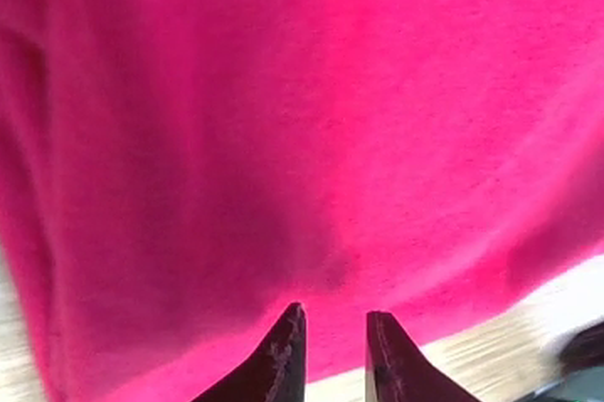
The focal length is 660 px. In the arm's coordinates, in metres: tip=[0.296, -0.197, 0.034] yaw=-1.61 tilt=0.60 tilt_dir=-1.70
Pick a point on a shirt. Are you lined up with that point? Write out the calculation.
Shirt: pixel (369, 64)
Spot straight below the gripper: (318, 290)
Gap right in the picture: about 0.015 m
Gap up in the picture: about 0.057 m
Picture right, in the arm's axes = (cos(yaw), sin(yaw)) = (cos(-1.61), sin(-1.61)) = (-0.039, -0.999)
Picture up, in the arm's axes = (-sin(yaw), cos(yaw)) = (0.999, -0.039)
Move = gap right * picture right + gap up * picture up = 0.015 * (-0.039, -0.999) + 0.057 * (0.999, -0.039) = (0.056, -0.017) m
New position = tip + move = (0.296, -0.197) + (0.056, -0.017) = (0.352, -0.214) m
Distance to move = sqrt(0.056^2 + (-0.017)^2) = 0.059 m
Lined up (within 0.02 m)? 0.059 >= 0.02, so no
